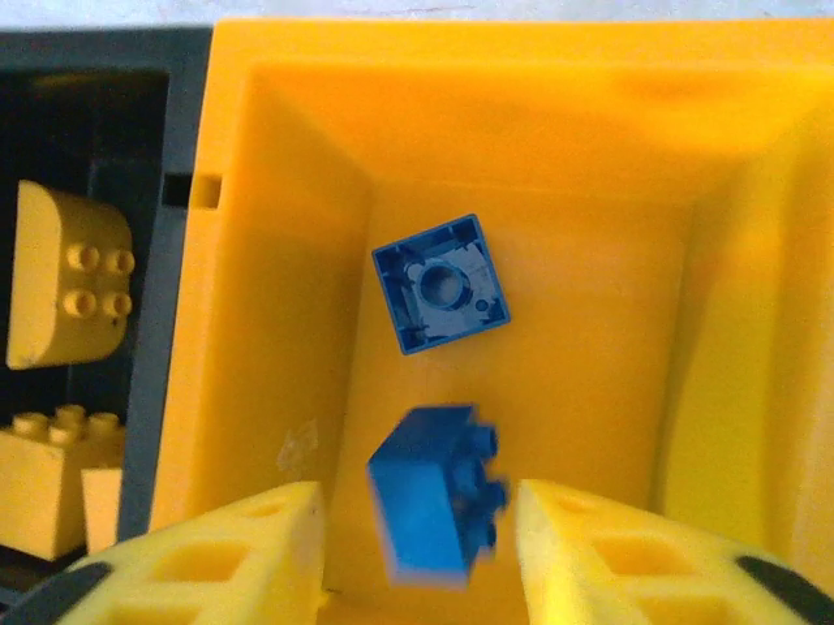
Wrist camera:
Q1. Say left or right: where is the black container at column 91, row 78 relative to the gripper in the picture?
A1. left

Q2. To end up at the blurred blue lego at column 437, row 509, should the black container at column 91, row 78 be nudged left or right?
A2. right

Q3. Measured directly from the gripper's fingertips, is the yellow container at column 275, row 261 at most 10 centimeters away? Answer yes or no.
A3. yes

Q4. Picture-wise, does getting the black container at column 91, row 78 to the blurred blue lego at column 437, row 509 require moving it down or up?
A4. down

